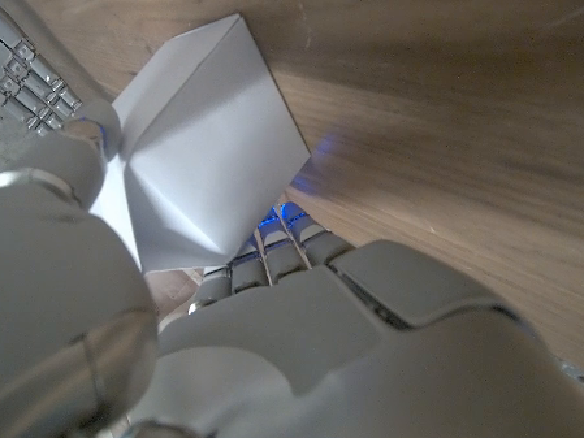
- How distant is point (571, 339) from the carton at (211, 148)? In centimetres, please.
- 18.5 cm
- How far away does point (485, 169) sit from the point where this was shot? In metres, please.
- 0.113 m
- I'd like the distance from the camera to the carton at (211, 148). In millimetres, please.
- 117 mm
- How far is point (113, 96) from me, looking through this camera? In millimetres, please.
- 375 mm
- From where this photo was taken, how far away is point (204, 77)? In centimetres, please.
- 11.0 cm
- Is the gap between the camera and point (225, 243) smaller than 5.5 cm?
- No
